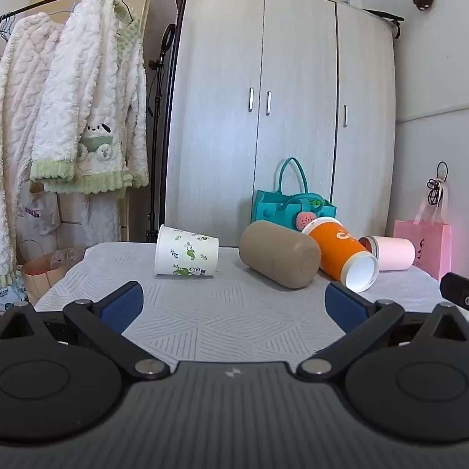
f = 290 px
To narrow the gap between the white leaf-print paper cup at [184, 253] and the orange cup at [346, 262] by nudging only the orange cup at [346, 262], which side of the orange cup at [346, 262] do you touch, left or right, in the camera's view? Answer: Right
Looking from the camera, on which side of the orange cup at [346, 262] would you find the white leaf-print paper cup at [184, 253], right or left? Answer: Left
